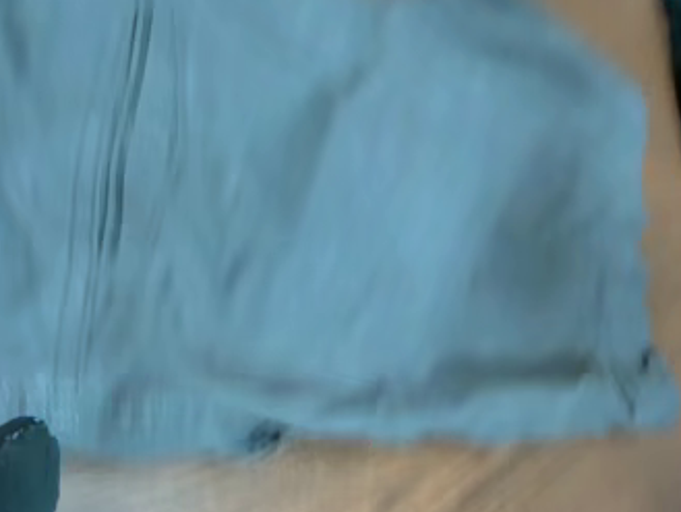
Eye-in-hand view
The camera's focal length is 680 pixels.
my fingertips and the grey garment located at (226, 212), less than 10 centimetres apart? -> no
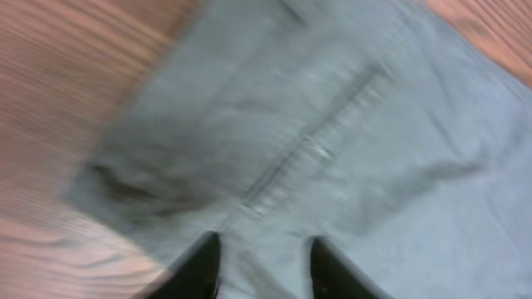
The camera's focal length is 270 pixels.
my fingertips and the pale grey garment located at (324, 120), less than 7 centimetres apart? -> no
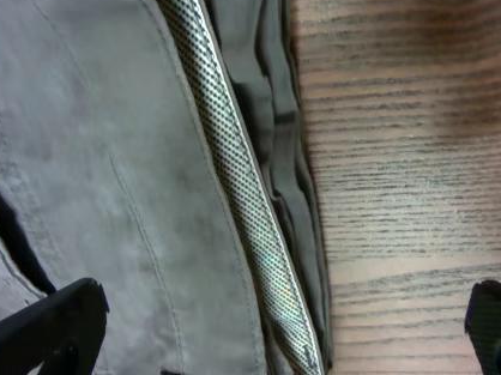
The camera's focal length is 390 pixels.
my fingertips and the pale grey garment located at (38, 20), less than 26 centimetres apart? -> yes
